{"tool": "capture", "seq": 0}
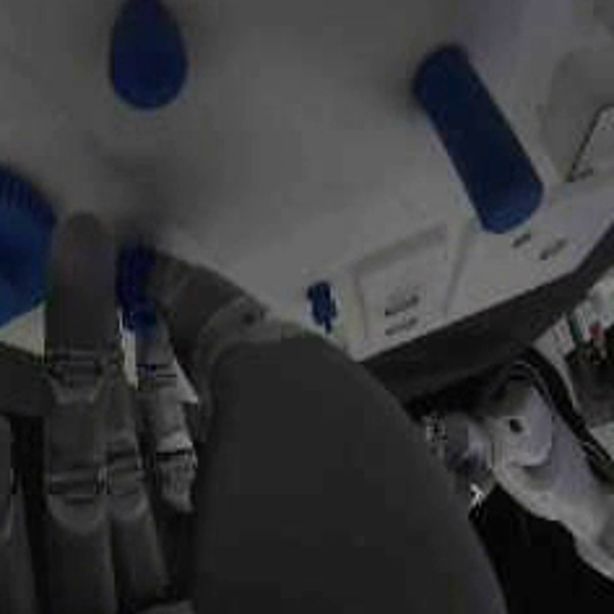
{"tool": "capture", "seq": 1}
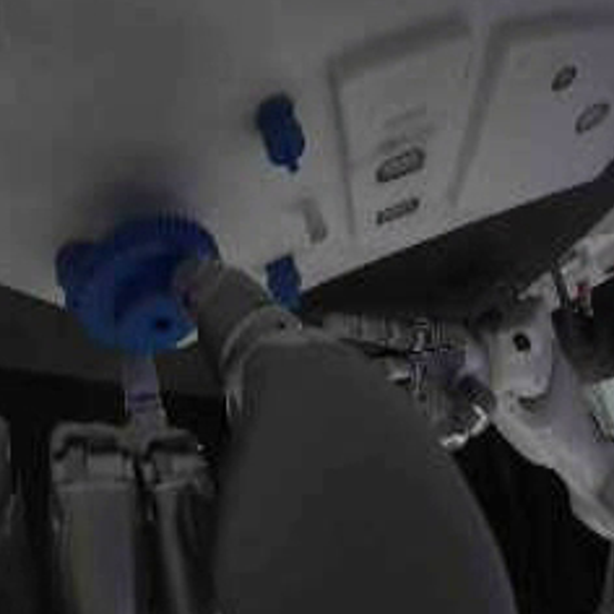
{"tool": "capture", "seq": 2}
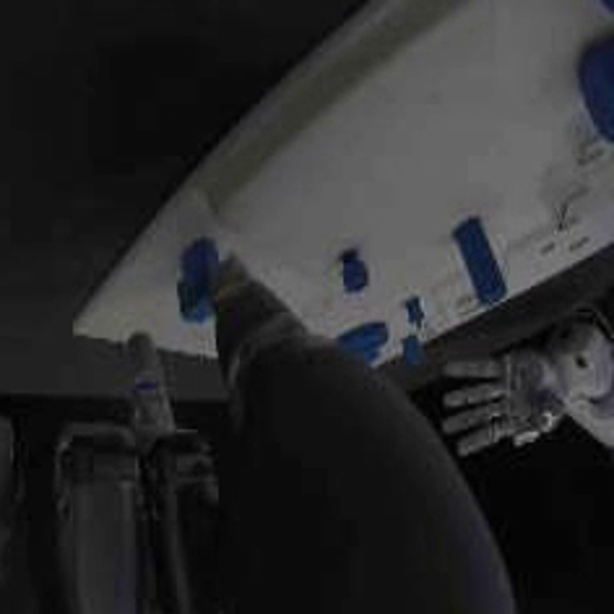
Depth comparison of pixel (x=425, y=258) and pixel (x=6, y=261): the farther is pixel (x=425, y=258).
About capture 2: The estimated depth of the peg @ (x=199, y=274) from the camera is 144 mm.
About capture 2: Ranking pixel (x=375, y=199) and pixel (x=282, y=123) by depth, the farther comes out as pixel (x=375, y=199).
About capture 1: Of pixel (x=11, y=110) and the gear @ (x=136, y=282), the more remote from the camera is the gear @ (x=136, y=282).
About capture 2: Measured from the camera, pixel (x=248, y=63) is 105 mm away.
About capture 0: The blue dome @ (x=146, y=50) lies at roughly 47 mm from the camera.
